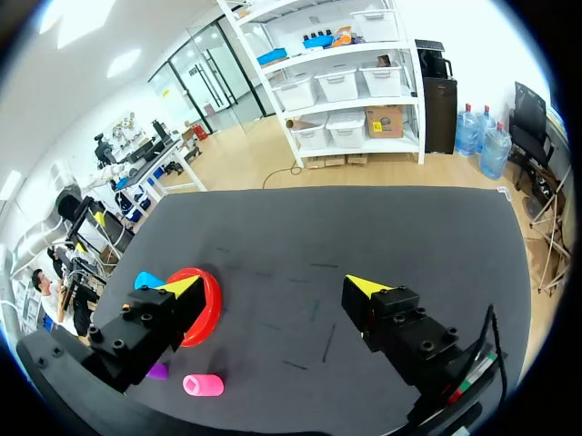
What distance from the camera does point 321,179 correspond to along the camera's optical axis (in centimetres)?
152.8

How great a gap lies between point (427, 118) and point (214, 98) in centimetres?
415.7

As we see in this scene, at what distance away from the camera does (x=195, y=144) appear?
366.3cm

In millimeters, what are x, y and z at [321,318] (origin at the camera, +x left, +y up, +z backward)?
(-58, -148, -235)

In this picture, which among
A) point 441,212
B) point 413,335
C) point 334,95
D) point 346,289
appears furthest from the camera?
point 334,95

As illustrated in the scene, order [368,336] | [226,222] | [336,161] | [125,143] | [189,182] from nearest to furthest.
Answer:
[368,336] < [226,222] < [336,161] < [189,182] < [125,143]

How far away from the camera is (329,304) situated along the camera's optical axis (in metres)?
0.24

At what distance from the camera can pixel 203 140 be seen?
4069 mm

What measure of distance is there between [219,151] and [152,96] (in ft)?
10.68

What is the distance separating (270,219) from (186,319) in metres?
0.33

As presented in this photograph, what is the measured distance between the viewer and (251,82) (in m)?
3.00

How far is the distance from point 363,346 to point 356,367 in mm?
30

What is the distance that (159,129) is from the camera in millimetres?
3180

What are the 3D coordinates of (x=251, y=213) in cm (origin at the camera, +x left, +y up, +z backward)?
(6.7, -0.4, -44.5)

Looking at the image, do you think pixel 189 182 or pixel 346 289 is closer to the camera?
pixel 346 289

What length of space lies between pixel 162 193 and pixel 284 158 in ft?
7.34

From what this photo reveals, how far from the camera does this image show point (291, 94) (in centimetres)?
120.5

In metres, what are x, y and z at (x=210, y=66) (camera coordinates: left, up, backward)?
(1.464, 3.072, -2.990)

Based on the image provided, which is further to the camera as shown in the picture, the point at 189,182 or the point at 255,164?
the point at 189,182

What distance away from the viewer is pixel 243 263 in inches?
13.96

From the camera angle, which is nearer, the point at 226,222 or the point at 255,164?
the point at 226,222

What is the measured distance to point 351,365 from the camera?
0.17 m

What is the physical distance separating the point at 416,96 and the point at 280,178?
1.34 meters
